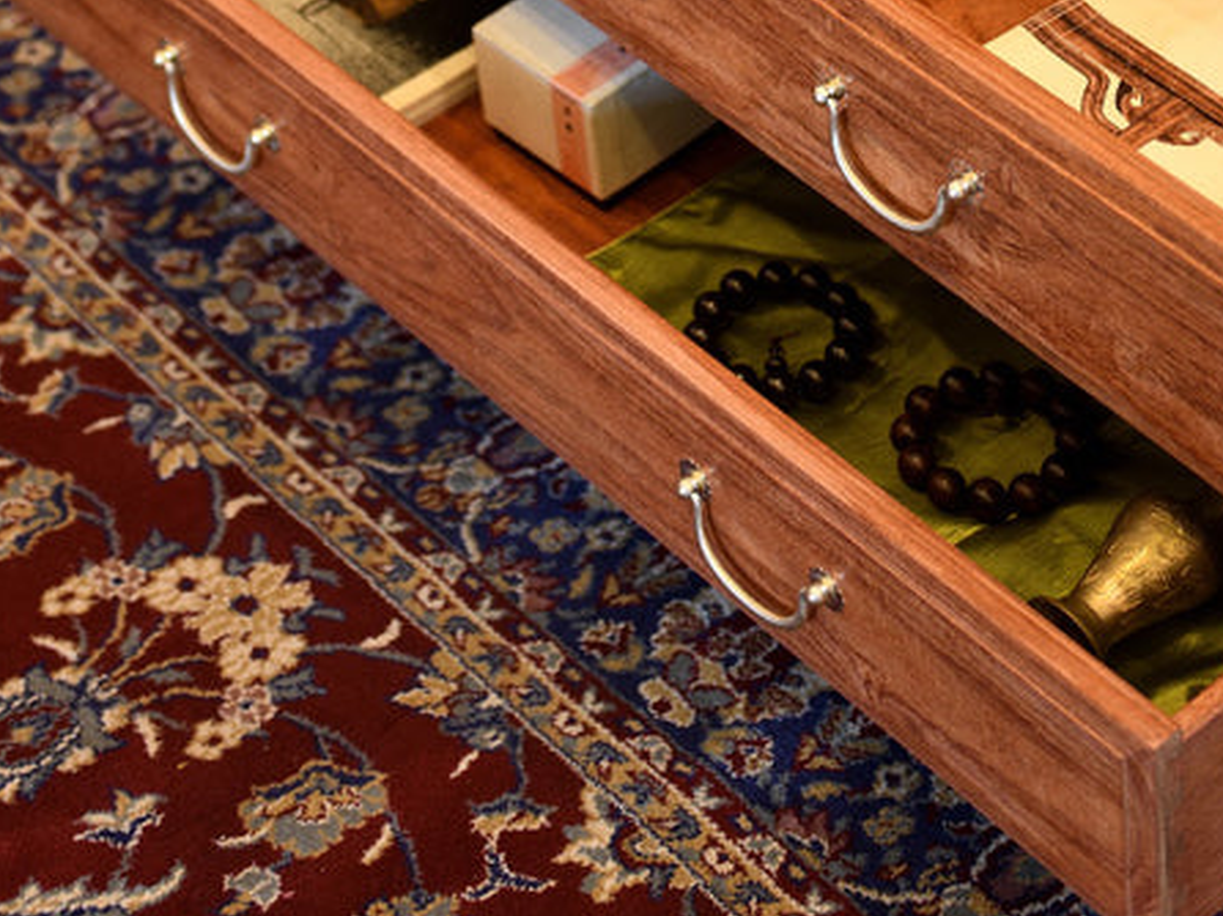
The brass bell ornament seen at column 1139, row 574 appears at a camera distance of 1.92 meters.
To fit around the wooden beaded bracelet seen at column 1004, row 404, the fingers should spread 0.09 meters.
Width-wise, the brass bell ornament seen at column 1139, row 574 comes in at 0.04 meters.
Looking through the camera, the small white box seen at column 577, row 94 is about 2.13 meters away.
